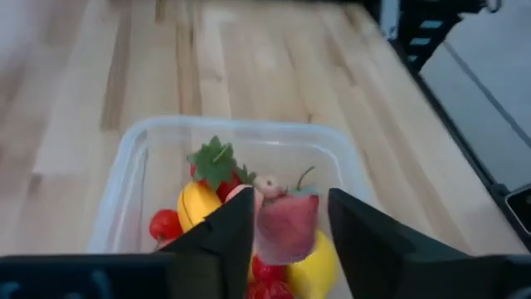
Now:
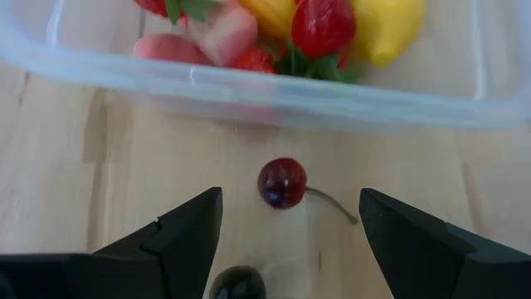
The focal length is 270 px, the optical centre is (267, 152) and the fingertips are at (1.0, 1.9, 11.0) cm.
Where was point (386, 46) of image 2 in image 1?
[316, 296]
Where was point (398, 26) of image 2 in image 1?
[321, 280]
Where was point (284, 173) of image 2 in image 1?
out of view
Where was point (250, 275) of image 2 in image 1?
out of view
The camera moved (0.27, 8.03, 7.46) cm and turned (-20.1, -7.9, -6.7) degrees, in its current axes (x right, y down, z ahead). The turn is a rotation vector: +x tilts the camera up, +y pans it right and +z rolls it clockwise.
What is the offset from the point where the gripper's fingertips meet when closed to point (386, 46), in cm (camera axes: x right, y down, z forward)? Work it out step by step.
Same point in image 1: (316, 296)
Lens distortion: small
Without the rotation = (316, 296) rotated by (20.1, 7.9, 6.7) degrees = (337, 198)
Disparity in y = 198 - 46 = 152 px
Pixels from centre = 198 - 152 = 46 px
Depth = (focal length * move down - pixels from centre * move ahead) / disparity = (270 * 8.03 - 46 * 7.46) / 152 = (2168.1 - 343.16) / 152 = 1824.94 / 152 = 12.0 cm
Right of the camera = (x - centre x) * depth / focal length = (386 - 267) * 12.0 / 270 = 5.3 cm
Down from the camera = (y - centre y) * depth / focal length = (46 - 152) * 12.0 / 270 = -4.7 cm
Offset = (right, down, depth) - fingertips = (5.3, -4.7, 12.0) - (1.0, 1.9, 11.0) = (4.3, -6.6, 1.0) cm
Between the fingers? no
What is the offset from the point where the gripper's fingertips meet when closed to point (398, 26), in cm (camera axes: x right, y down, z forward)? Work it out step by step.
Same point in image 1: (321, 280)
Lens distortion: small
Without the rotation = (321, 280) rotated by (20.1, 7.9, 6.7) degrees = (345, 186)
Disparity in y = 186 - 26 = 160 px
Pixels from centre = 186 - 152 = 34 px
Depth = (focal length * move down - pixels from centre * move ahead) / disparity = (270 * 8.03 - 34 * 7.46) / 160 = (2168.1 - 253.64) / 160 = 1914.46 / 160 = 12.0 cm
Right of the camera = (x - centre x) * depth / focal length = (398 - 267) * 12.0 / 270 = 5.8 cm
Down from the camera = (y - centre y) * depth / focal length = (26 - 152) * 12.0 / 270 = -5.6 cm
Offset = (right, down, depth) - fingertips = (5.8, -5.6, 12.0) - (1.0, 1.9, 11.0) = (4.8, -7.5, 1.0) cm
Between the fingers? no
